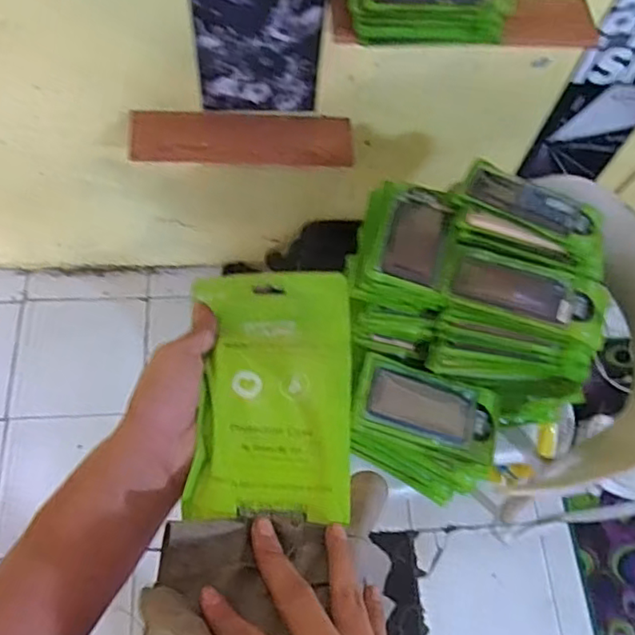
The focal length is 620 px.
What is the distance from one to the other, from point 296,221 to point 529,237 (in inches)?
25.90

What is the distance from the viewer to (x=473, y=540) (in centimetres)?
135.8

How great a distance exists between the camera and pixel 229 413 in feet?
1.285

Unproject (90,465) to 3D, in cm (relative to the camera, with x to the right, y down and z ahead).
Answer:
(-13.1, 8.6, 35.8)

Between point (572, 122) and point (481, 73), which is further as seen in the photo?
point (572, 122)

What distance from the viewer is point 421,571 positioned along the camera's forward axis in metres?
1.336

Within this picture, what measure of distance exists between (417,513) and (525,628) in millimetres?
320

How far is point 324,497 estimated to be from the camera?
379 mm

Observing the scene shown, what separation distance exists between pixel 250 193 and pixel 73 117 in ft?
1.316

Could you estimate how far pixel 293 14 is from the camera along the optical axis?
941 millimetres

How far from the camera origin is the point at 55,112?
1.097 m

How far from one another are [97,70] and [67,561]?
3.029 ft

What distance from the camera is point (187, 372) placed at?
0.394 meters

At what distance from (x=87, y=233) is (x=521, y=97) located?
3.248 feet

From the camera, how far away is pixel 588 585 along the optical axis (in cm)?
134.4

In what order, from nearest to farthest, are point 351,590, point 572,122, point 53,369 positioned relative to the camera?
1. point 351,590
2. point 572,122
3. point 53,369

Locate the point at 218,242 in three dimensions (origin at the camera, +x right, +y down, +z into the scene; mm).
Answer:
(-235, -178, 1475)

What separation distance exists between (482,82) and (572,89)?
0.567 feet

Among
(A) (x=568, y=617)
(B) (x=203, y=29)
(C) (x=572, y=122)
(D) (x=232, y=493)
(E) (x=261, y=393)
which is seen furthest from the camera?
(A) (x=568, y=617)

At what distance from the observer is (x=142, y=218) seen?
4.650ft

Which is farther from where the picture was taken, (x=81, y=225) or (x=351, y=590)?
(x=81, y=225)

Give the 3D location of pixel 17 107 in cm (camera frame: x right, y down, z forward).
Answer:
(-52.6, -36.7, 108.3)

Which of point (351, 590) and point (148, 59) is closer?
point (351, 590)
